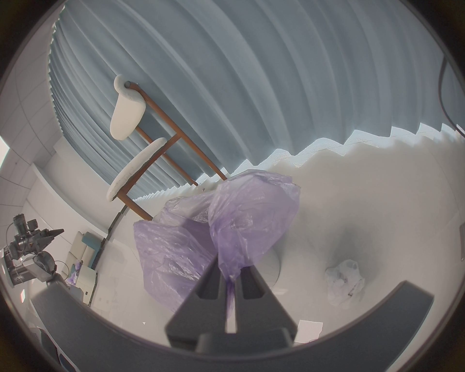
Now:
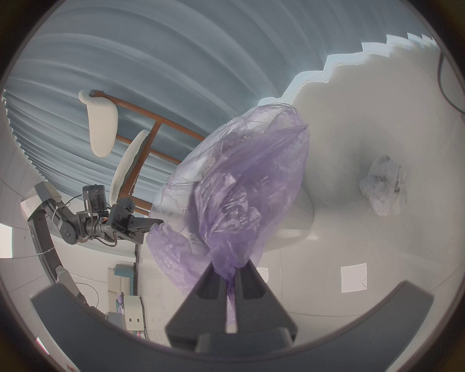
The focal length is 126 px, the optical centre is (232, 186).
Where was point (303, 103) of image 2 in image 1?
[311, 171]
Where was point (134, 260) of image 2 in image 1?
[105, 236]
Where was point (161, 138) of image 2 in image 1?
[175, 146]
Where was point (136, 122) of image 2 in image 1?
[158, 122]
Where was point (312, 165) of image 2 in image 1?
[294, 235]
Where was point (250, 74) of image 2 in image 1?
[275, 126]
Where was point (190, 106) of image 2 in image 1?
[212, 132]
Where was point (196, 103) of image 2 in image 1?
[218, 131]
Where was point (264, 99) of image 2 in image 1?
[280, 150]
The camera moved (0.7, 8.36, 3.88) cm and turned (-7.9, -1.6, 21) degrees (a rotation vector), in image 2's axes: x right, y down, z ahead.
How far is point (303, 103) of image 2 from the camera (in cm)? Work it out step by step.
Same point in image 1: (311, 171)
Lens distortion: too large to triangulate
Estimated depth ≈ 39.1 cm
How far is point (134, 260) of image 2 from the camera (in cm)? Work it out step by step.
Same point in image 1: (105, 236)
Lens distortion: too large to triangulate
Estimated depth ≈ 241.1 cm
